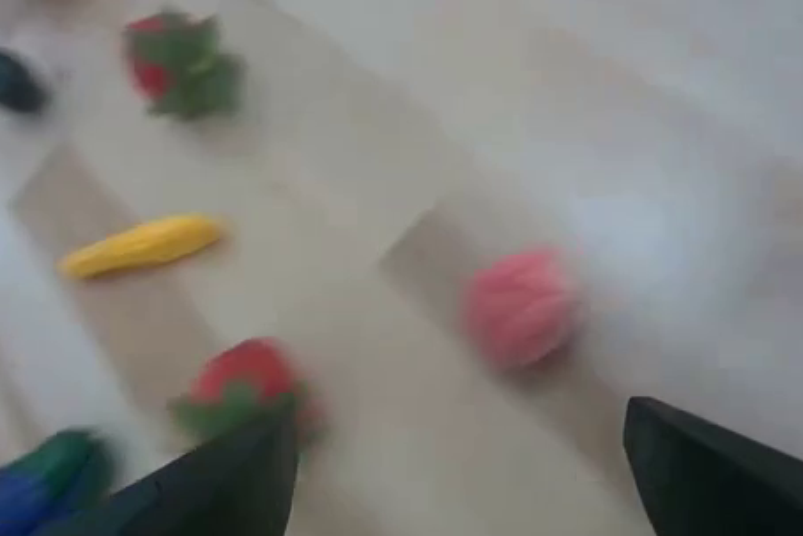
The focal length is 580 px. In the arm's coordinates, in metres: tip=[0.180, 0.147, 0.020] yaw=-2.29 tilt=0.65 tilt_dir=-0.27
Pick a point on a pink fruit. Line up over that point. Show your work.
Pink fruit: at (517, 308)
Going straight down, the gripper lands at: (502, 429)
Gap right in the image ≈ 0.007 m
Gap up in the image ≈ 0.026 m
Image right, in the arm's axes = (cos(yaw), sin(yaw)) = (cos(-2.29), sin(-2.29)) = (-0.659, -0.752)
Image up, in the arm's axes = (-sin(yaw), cos(yaw)) = (0.752, -0.659)
Move = gap right · image right + gap up · image up = 0.007 · (-0.659, -0.752) + 0.026 · (0.752, -0.659) = (0.015, -0.022) m
Goal = tip + move = (0.180, 0.147) + (0.015, -0.022) = (0.195, 0.125) m
Length of the move = √(0.015² + (-0.022)²) = 0.027 m
Already lined up (within 0.02 m)? 0.027 ≥ 0.02, so no
